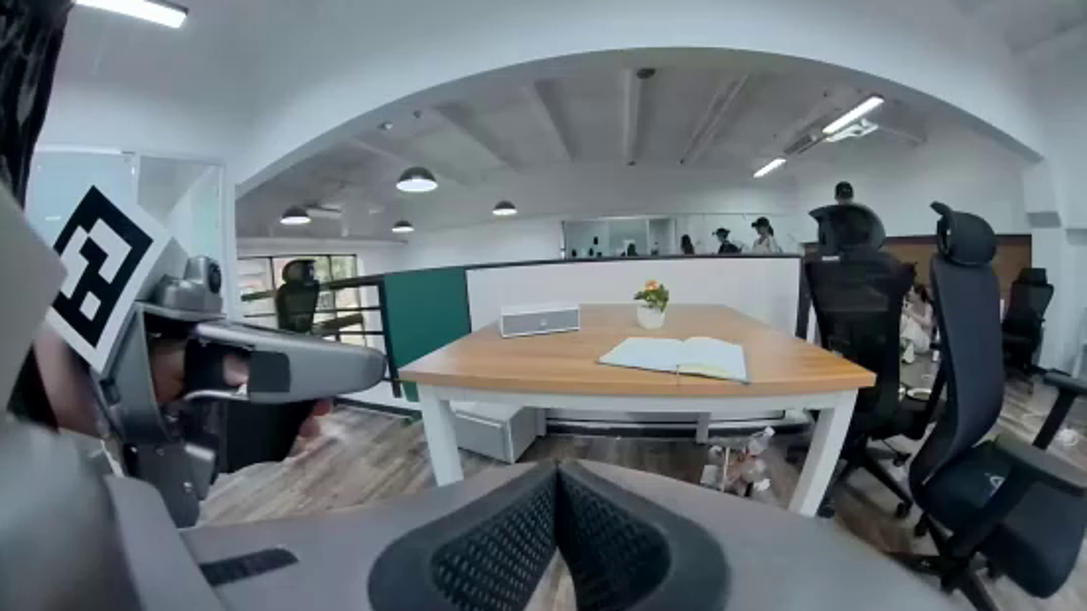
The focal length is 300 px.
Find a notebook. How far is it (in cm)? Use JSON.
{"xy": [679, 361], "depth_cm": 57.2}
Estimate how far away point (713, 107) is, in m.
3.79
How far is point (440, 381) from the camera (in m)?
0.61
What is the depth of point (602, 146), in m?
5.41
